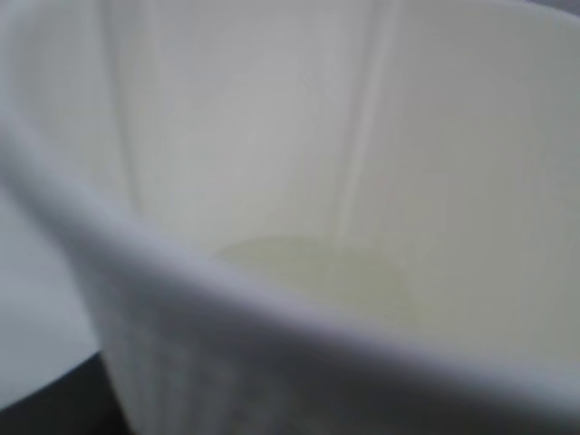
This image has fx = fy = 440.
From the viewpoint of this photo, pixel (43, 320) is 22.4 cm away.
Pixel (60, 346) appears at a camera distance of 21.4 cm.
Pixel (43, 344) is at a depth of 21.4 cm.
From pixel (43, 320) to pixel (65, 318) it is 1.0 cm.
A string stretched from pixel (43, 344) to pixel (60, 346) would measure 0.8 cm.
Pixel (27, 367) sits 20.4 cm from the camera.
